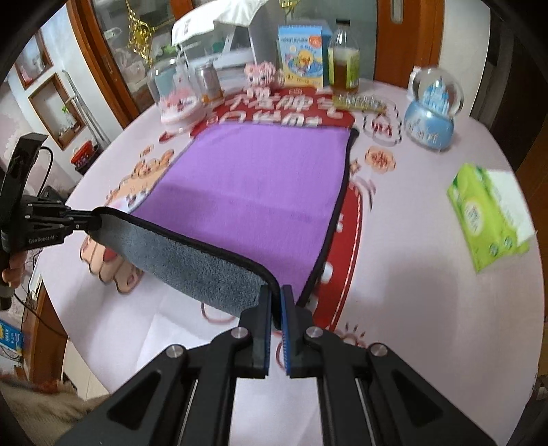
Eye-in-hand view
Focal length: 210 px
Relative to point (321,64), how far back does point (138,119) sit, in millimeters? Digits only. -> 152
Point (365,232) and point (328,196): distance, in millimeters? Digits only. -> 65
What depth would a depth sensor at the camera report for point (396,113), in millimeters? Digits only. -> 351
